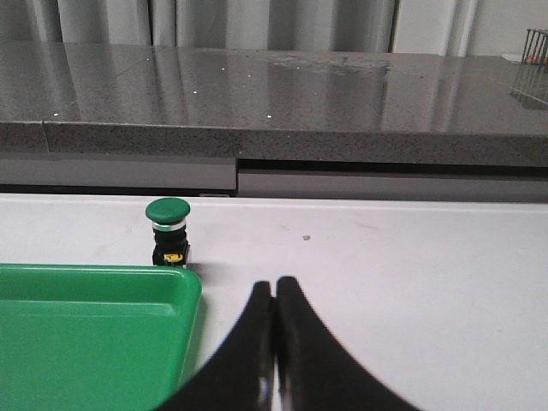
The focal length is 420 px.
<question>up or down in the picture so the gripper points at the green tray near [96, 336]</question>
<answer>down</answer>
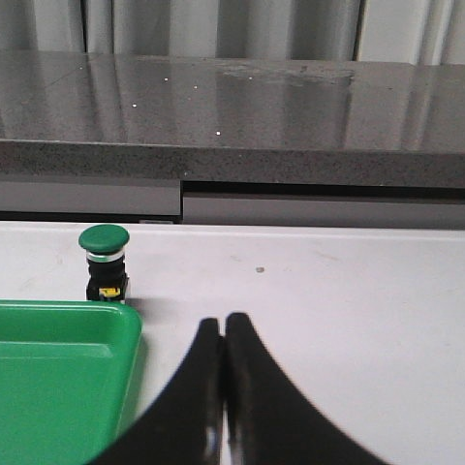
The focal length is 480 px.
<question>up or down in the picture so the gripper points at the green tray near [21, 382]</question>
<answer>down</answer>
